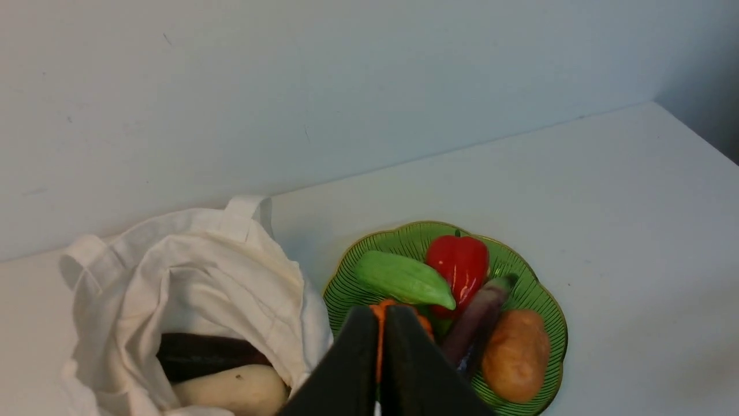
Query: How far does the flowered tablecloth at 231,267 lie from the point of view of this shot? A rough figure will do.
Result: I can't see the flowered tablecloth here.
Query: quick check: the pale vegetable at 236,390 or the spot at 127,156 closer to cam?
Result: the pale vegetable at 236,390
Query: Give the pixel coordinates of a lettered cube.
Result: I can't see the lettered cube here.
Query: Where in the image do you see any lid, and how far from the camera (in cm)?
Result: This photo doesn't show any lid.
